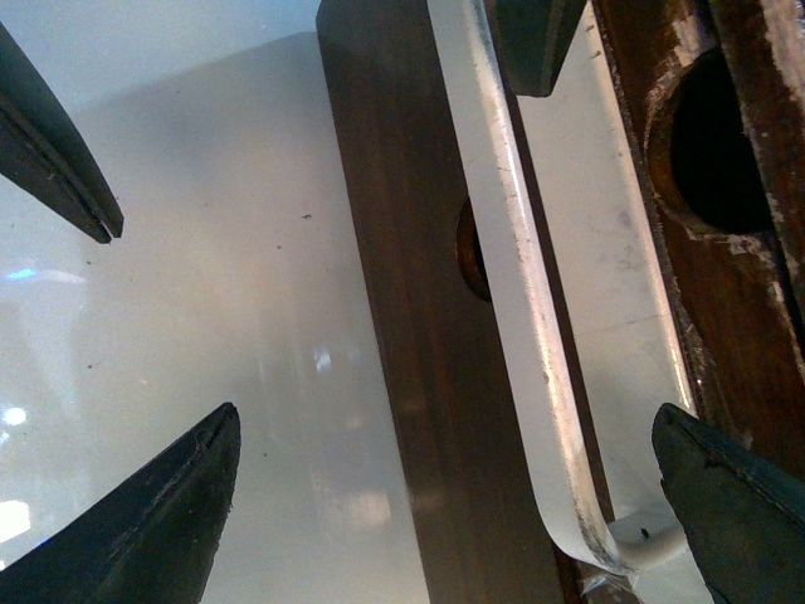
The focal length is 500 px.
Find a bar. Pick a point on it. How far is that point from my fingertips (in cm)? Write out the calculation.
Where the fingertips would meet: at (442, 420), depth ≈ 10.0 cm
Bar: at (528, 340), depth ≈ 11.1 cm
Forward = object depth − fingertip depth = 11.1 − 10.0 = 1.1 cm
Right of the fingertips ≈ 2.0 cm
Down from the fingertips ≈ -1.5 cm
Straight-line distance = √(forward² + right² + down²) = √(1.1² + 2.0² + (-1.5)²) = 2.7 cm
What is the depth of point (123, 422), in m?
0.216
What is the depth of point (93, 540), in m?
0.065
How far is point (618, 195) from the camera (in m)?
0.119
